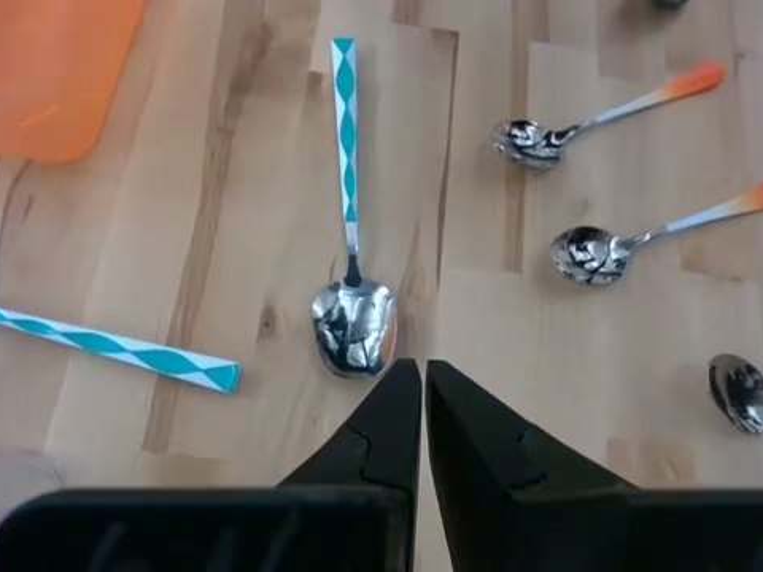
Query: you're the gripper. is the light-blue patterned handle near (x=348, y=208) less than 7 centimetres from your fingertips?
Result: No.
